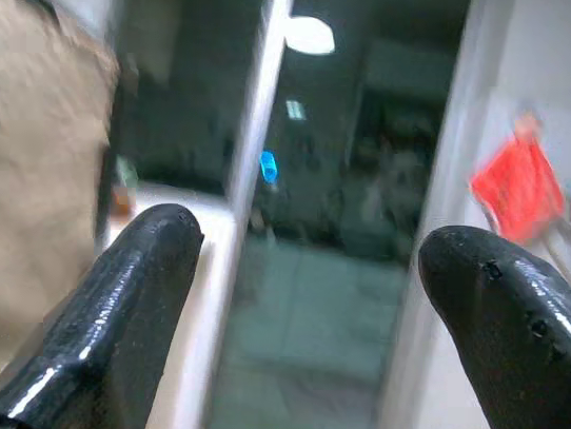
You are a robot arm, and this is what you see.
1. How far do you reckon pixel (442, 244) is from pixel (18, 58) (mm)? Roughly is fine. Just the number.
371
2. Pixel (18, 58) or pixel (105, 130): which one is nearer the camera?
pixel (18, 58)
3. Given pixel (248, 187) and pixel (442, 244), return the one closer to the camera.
pixel (442, 244)
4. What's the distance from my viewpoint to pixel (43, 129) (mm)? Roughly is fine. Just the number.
381
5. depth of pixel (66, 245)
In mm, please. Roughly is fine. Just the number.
445
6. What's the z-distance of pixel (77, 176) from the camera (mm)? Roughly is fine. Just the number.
444
